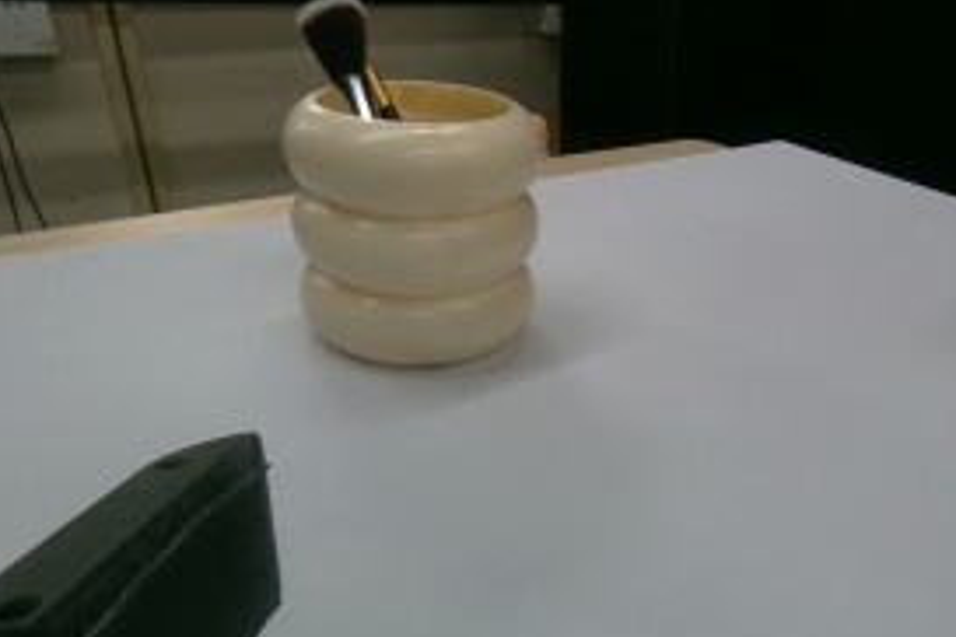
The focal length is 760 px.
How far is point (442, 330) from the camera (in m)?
0.307
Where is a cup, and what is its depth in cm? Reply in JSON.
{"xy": [414, 208], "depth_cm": 27.8}
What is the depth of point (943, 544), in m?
0.252
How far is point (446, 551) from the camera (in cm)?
23.2
